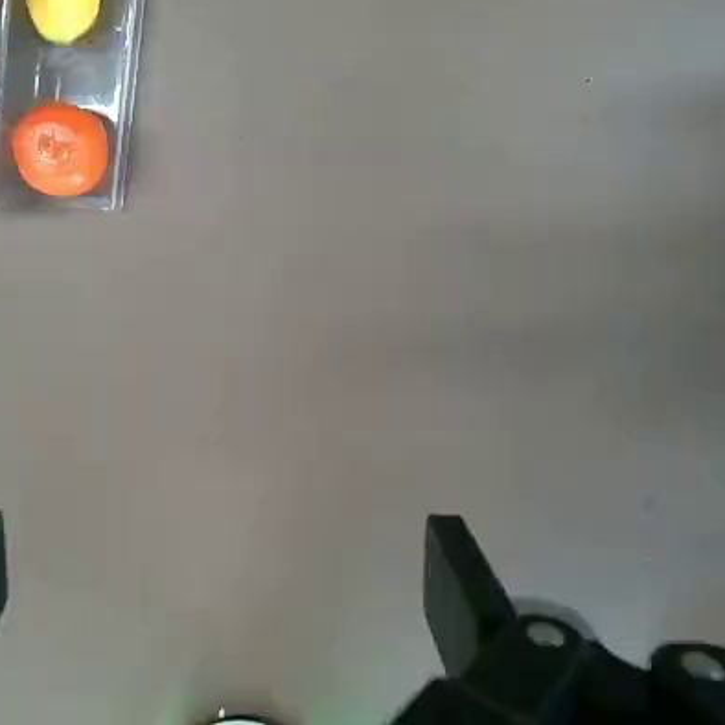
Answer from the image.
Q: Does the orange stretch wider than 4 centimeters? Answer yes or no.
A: Yes.
